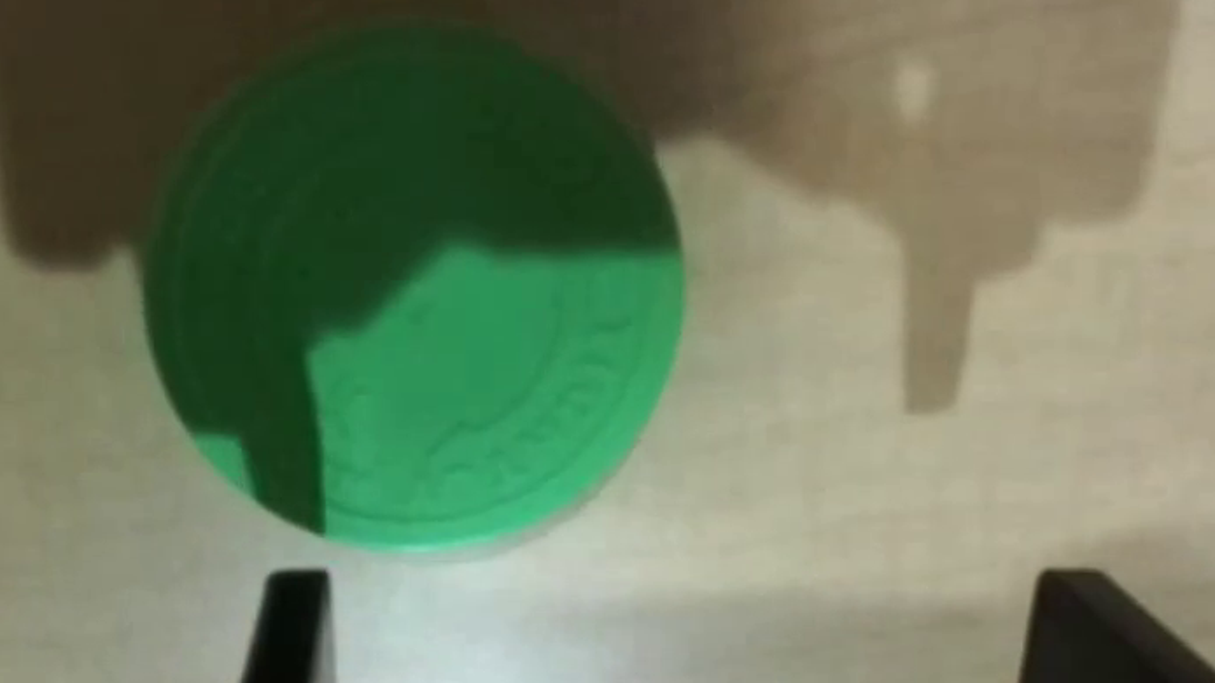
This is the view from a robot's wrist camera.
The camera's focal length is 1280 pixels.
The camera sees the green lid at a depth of 166 mm.
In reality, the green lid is 71 mm wide.
